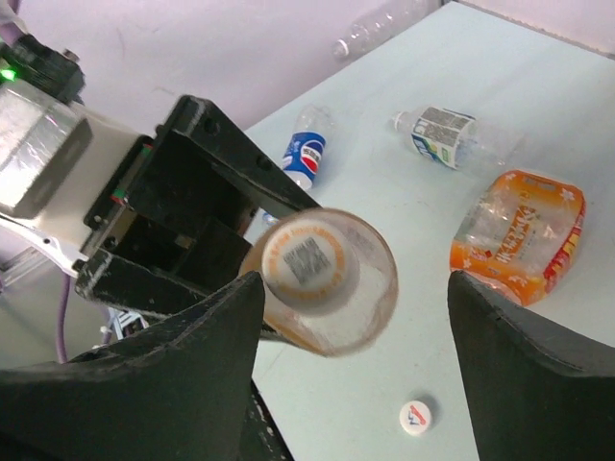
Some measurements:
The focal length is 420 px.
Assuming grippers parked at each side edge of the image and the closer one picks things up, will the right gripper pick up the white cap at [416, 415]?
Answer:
yes
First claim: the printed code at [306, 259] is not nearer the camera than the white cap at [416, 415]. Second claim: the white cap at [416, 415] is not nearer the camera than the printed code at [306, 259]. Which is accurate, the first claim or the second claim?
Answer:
the second claim
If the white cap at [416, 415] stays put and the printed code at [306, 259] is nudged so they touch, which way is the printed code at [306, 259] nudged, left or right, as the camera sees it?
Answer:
right
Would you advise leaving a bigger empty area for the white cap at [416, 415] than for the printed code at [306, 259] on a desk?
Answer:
yes
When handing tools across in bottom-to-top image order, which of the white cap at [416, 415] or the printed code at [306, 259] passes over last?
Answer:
the printed code
